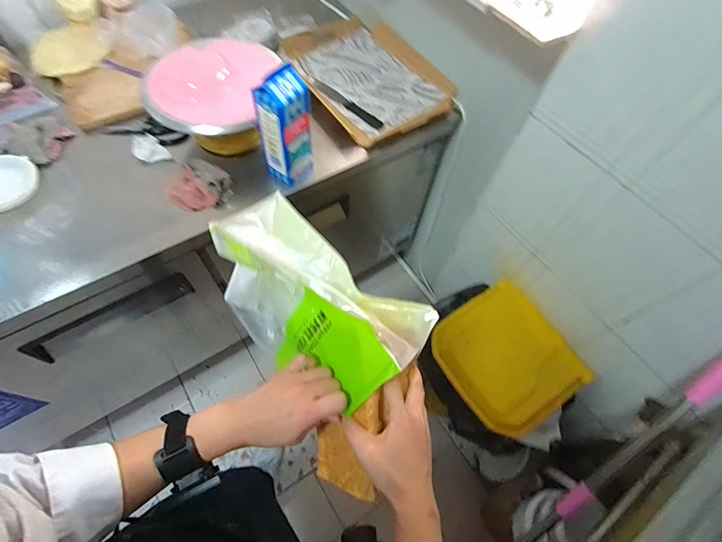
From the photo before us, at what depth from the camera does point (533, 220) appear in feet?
3.00

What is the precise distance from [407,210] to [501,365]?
1.916 ft

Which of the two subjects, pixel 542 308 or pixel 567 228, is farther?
pixel 542 308

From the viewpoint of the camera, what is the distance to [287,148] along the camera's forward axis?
694mm

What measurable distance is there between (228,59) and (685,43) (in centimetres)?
78.7

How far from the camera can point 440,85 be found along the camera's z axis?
3.173 feet

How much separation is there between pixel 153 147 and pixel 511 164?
0.82 meters

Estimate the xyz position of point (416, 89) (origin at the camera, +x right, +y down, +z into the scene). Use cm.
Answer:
(14.5, -47.6, 95.5)

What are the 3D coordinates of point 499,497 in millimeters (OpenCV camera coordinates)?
(423, 689, 1106)

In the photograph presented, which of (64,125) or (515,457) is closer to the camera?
(64,125)

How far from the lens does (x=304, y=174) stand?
2.572 ft

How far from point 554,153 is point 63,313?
1.03 meters

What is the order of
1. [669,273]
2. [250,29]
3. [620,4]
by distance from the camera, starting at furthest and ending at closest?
[250,29]
[669,273]
[620,4]

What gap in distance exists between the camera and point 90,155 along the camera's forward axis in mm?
773

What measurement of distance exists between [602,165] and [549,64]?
0.726 feet

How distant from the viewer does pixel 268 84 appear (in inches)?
23.62

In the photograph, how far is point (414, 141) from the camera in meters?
0.91

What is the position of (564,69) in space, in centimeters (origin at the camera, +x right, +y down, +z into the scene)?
(38.1, -37.6, 67.9)

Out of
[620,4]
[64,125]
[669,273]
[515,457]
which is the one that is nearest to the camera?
[620,4]

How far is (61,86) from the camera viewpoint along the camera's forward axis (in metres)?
0.86

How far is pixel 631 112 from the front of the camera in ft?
2.05

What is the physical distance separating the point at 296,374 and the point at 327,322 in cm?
6.8
